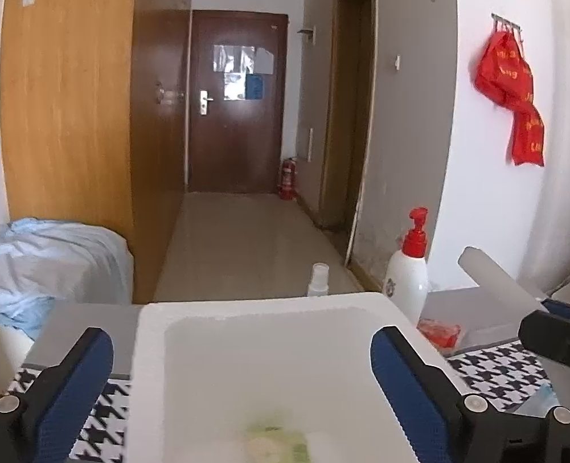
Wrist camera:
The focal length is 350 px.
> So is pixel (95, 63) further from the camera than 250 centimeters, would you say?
No
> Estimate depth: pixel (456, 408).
Around 7.2 centimeters
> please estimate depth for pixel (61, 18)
Around 93.7 centimeters
